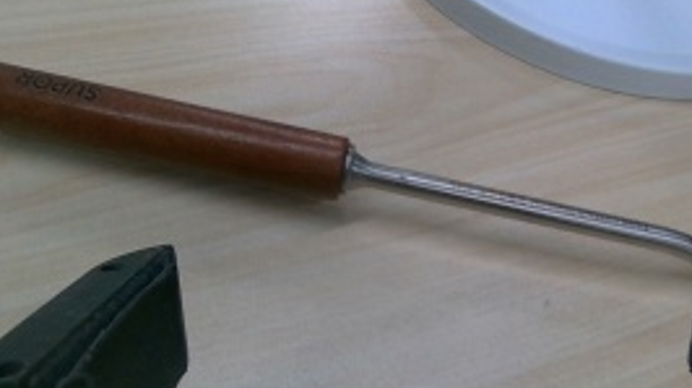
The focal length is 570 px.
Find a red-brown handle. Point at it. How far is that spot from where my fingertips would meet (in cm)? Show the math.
Where the fingertips would meet: at (431, 269), depth ≈ 11.4 cm
Red-brown handle: at (110, 118), depth ≈ 14.7 cm
Forward = object depth - fingertip depth = 14.7 - 11.4 = 3.3 cm
Right of the fingertips ≈ -8.1 cm
Down from the fingertips ≈ -3.7 cm
Straight-line distance = √(forward² + right² + down²) = √(3.3² + (-8.1)² + (-3.7)²) = 9.5 cm
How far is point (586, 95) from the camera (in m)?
0.206
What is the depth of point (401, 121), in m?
0.188
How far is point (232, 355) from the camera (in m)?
0.140
